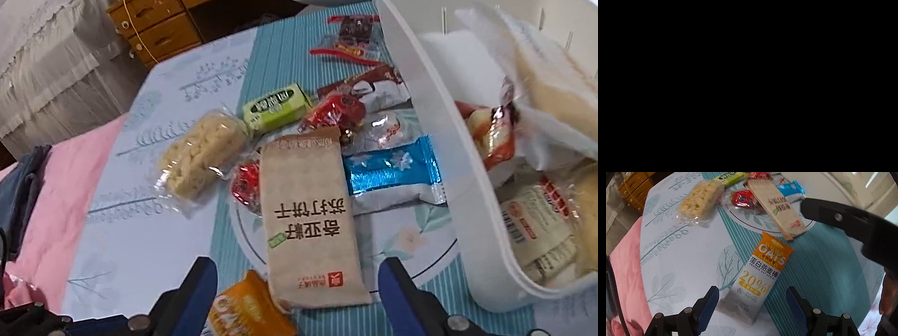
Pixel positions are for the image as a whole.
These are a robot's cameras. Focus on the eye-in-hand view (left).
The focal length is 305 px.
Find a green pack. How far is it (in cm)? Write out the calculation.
Position in the image: (278, 105)
Endpoints: (245, 123), (306, 97)
Span in the image = sqrt((306 - 245)^2 + (123 - 97)^2) = 66 px
True span ≈ 6.4 cm
Depth = focal length * true span / span in the image = 305 * 6.4 / 66 = 29.6 cm
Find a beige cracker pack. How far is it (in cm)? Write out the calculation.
Position in the image: (308, 217)
Endpoints: (264, 232), (352, 214)
Span in the image = sqrt((352 - 264)^2 + (232 - 214)^2) = 90 px
True span ≈ 5.8 cm
Depth = focal length * true span / span in the image = 305 * 5.8 / 90 = 19.7 cm
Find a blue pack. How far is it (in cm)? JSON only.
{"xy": [390, 169], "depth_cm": 20.6}
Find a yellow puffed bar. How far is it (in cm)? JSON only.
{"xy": [199, 155], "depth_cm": 26.1}
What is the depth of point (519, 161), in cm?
15.1
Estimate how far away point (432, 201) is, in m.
0.199
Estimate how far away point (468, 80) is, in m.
0.255
